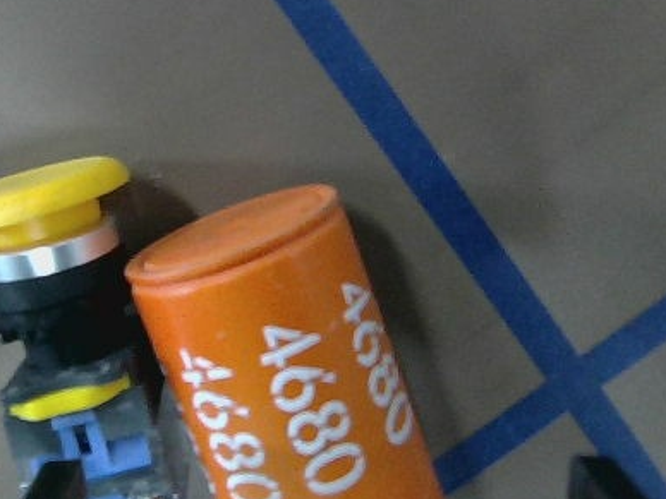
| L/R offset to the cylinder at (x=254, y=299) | left 0.015 metres |
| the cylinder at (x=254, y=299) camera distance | 0.148 metres |
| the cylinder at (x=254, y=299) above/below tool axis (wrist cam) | up 0.037 metres |
